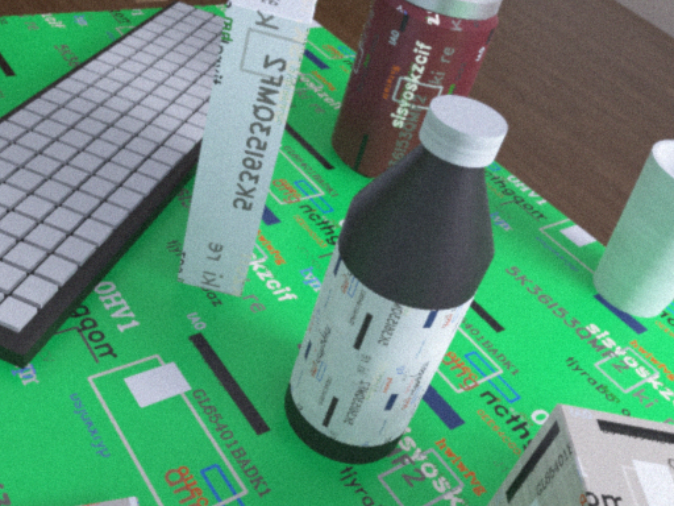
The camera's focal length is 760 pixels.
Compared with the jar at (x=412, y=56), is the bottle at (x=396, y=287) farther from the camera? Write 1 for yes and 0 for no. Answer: 0
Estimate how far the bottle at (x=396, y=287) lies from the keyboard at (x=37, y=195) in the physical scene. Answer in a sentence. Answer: The distance of the keyboard at (x=37, y=195) from the bottle at (x=396, y=287) is about 0.245 meters.
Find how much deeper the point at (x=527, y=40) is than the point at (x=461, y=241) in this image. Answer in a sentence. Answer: Behind the point at (x=461, y=241), at a greater camera distance, sits the point at (x=527, y=40), by 2.432 meters.
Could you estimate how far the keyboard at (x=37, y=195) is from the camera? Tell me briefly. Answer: The keyboard at (x=37, y=195) sits 0.438 meters from the camera.
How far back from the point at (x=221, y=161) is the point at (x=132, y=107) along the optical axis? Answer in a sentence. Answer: Seen from the camera, the point at (x=132, y=107) lies further off than the point at (x=221, y=161) by about 0.156 meters.
